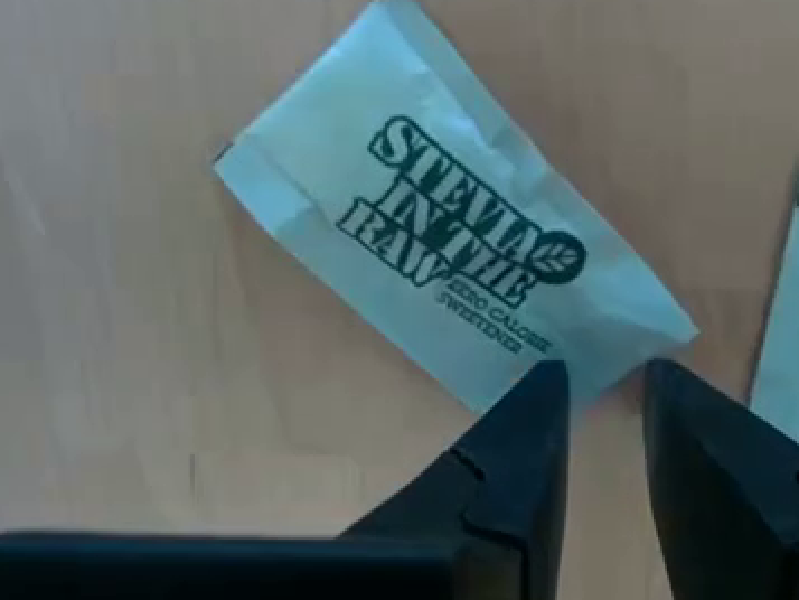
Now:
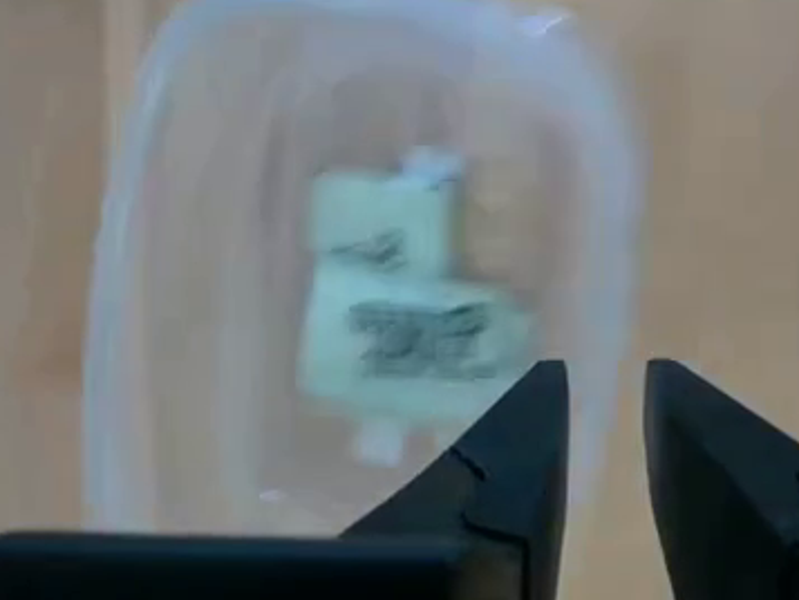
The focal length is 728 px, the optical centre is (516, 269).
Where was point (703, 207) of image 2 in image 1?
[97, 341]
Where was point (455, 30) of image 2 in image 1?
out of view
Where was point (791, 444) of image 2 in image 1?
on the gripper
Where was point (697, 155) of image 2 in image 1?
[60, 268]
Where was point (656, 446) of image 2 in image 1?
on the gripper
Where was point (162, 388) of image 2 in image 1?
out of view
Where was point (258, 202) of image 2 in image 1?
out of view
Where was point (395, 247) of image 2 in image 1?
out of view
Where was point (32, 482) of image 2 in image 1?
out of view
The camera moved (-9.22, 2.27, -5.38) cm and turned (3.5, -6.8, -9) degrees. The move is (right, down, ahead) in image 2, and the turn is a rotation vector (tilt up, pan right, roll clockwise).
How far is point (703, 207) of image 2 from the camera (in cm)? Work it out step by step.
In image 1: (97, 341)
Lens distortion: small
Corrected for the turn = (97, 341) rotated by (-3.5, 6.8, 9) degrees = (194, 324)
Disparity in x = 194 - 703 = -509 px
Pixels from centre = 194 - 516 = -322 px
Depth = (focal length * move right - pixels from centre * move ahead) / disparity = (728 * (-9.22) - (-322) * (-5.38)) / (-509) = (-6712.16 - 1732.36) / (-509) = -8444.52 / (-509) = 16.6 cm
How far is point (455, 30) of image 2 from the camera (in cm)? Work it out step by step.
In image 1: out of view, so can't triangulate
Estimated depth: about 16.5 cm
